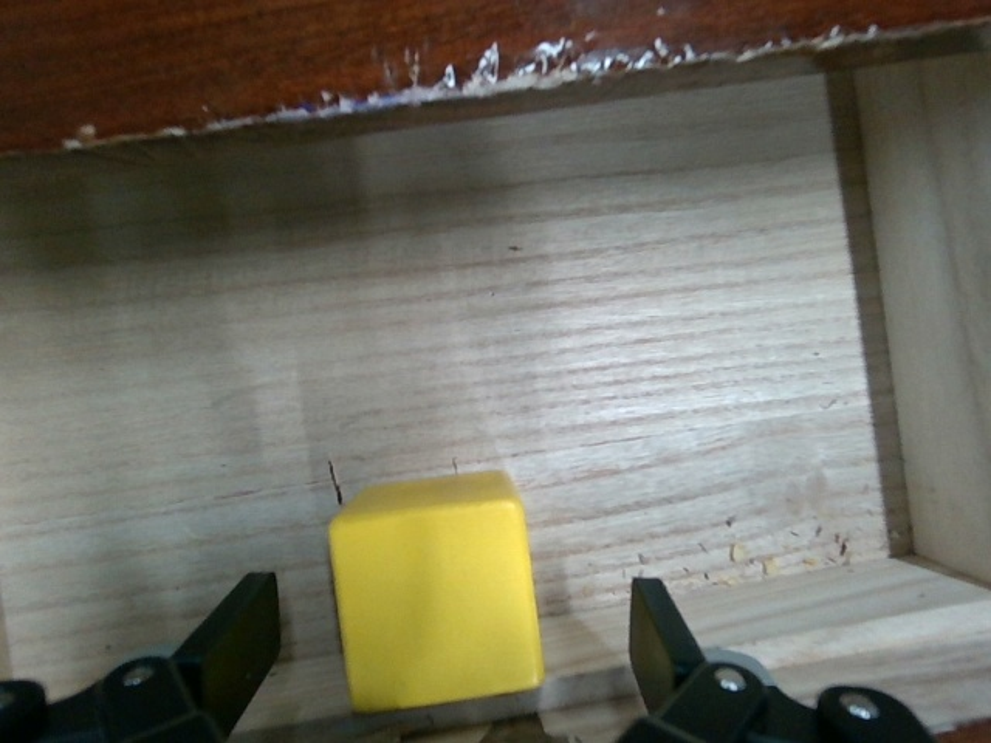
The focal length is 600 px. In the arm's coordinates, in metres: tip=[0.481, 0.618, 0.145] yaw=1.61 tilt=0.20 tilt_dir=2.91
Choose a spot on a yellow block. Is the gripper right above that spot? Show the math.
Yellow block: pixel (428, 553)
Where the gripper would land: (459, 591)
Error right in the picture ≈ -0.008 m
Error up in the picture ≈ 0.014 m
Picture right, in the arm's axes = (cos(yaw), sin(yaw)) = (cos(1.61), sin(1.61)) = (-0.039, 0.999)
Picture up, in the arm's axes = (-sin(yaw), cos(yaw)) = (-0.999, -0.039)
Move = error right × picture right + error up × picture up = -0.008 × (-0.039, 0.999) + 0.014 × (-0.999, -0.039) = (-0.014, -0.009) m
New position = tip + move = (0.481, 0.618) + (-0.014, -0.009) = (0.467, 0.609) m
Length of the move = √((-0.014)² + (-0.009)²) = 0.017 m
Lined up (within 0.02 m)? 0.017 < 0.02, so yes
